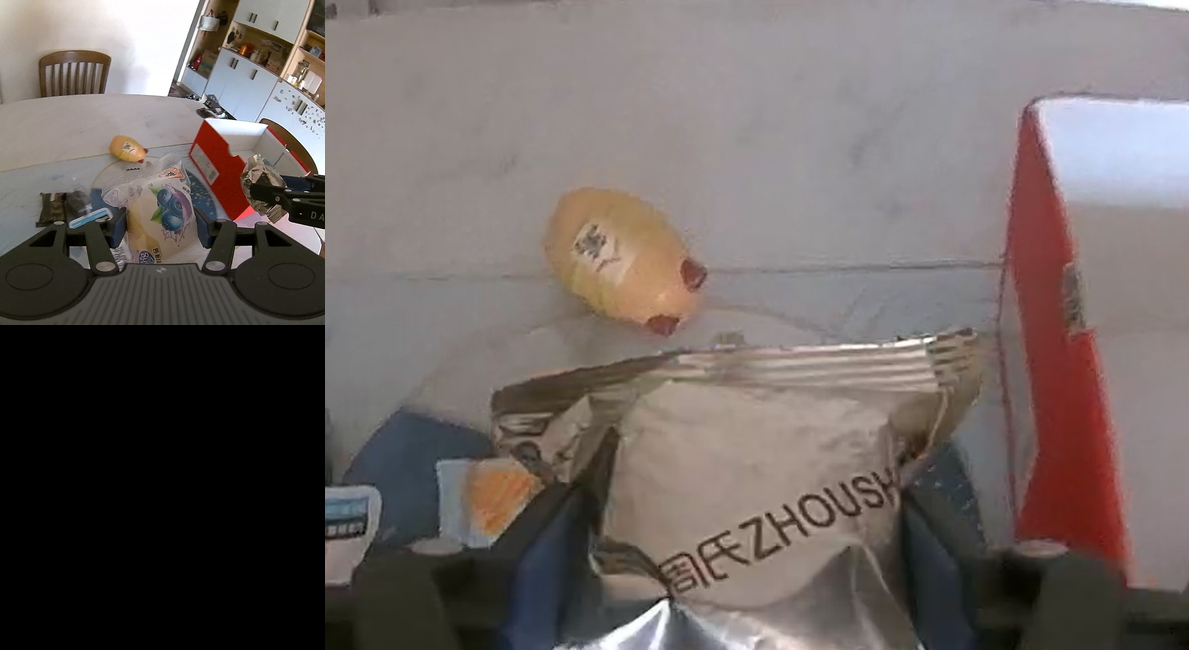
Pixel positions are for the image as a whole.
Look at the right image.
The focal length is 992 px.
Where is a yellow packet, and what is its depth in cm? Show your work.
Position in the image: (627, 257)
Edges: (550, 215), (698, 304)
Span in pixels = √((698 - 550)² + (304 - 215)²) = 173 px
Physical span ≈ 7.5 cm
Depth = focal length · physical span / span in pixels = 992 · 7.5 / 173 = 43.0 cm
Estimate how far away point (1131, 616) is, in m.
0.086
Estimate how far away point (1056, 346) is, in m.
0.287
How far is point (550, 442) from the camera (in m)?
0.148
